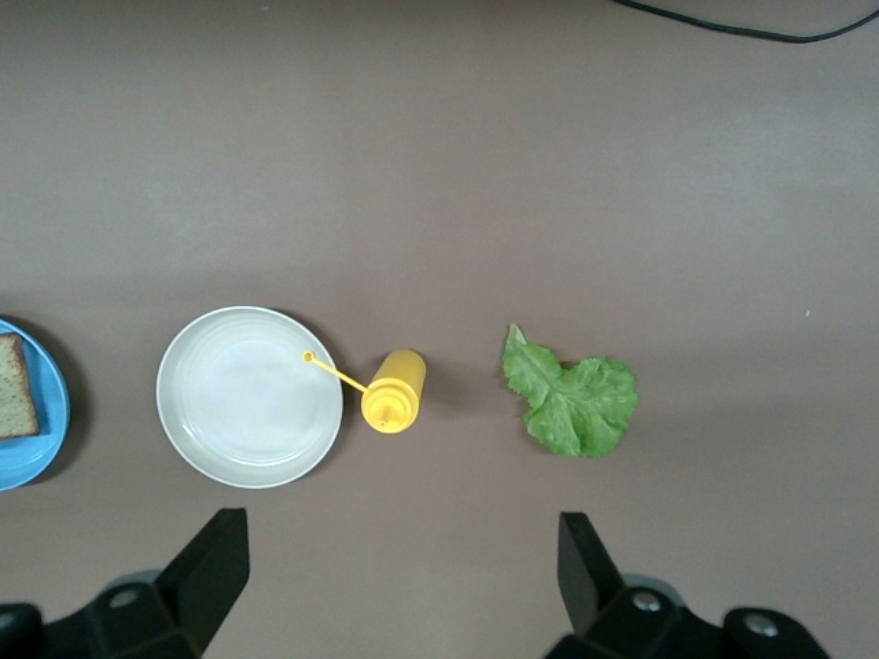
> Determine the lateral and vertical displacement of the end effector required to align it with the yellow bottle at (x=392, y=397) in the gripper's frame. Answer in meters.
0.028 meters left; 0.024 meters down
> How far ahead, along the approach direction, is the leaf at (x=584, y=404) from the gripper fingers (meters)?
0.395 meters
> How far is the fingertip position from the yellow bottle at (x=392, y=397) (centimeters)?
26.5 centimeters
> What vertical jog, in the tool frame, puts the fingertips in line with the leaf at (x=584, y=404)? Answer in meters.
0.064 meters down
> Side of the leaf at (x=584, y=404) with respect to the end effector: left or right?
Right
